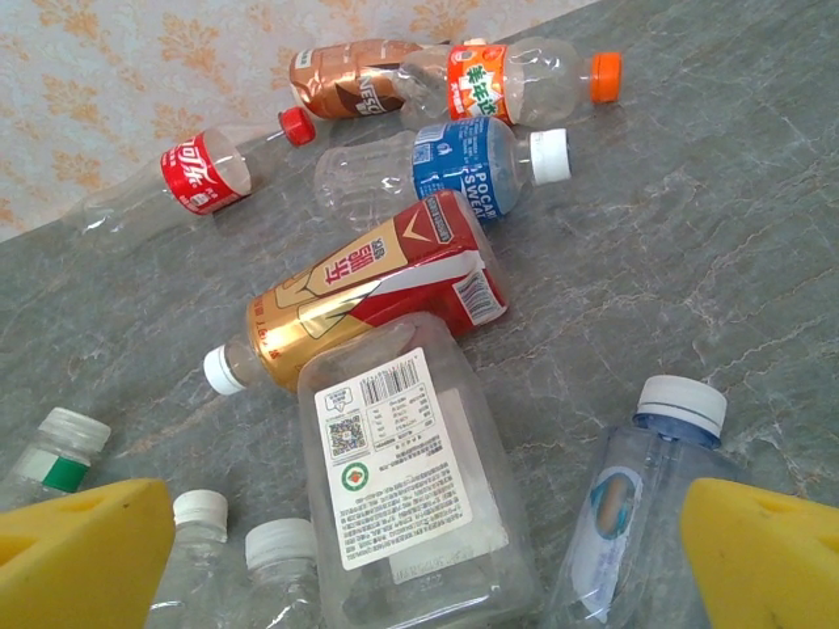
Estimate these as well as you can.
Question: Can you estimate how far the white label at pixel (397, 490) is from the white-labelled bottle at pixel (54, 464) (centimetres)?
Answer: Close to 25.4 centimetres.

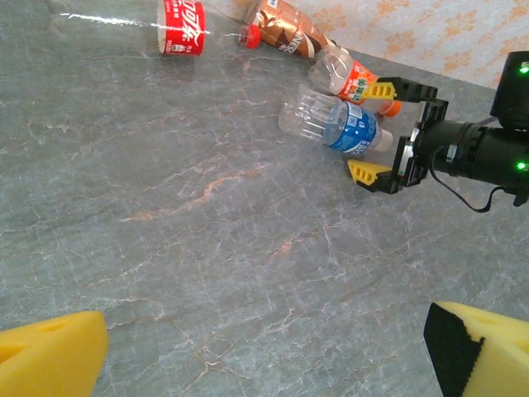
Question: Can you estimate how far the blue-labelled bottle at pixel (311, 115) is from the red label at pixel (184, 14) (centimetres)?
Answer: Close to 18.7 centimetres.

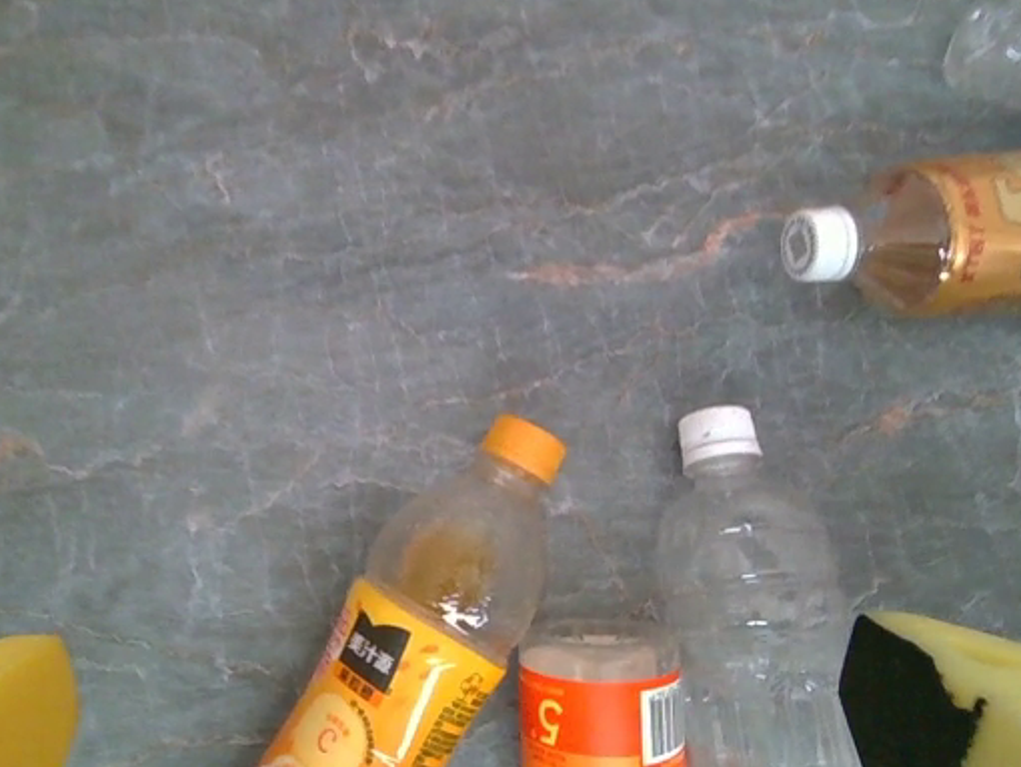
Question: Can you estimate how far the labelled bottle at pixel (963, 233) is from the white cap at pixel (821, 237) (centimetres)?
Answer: Close to 5.1 centimetres.

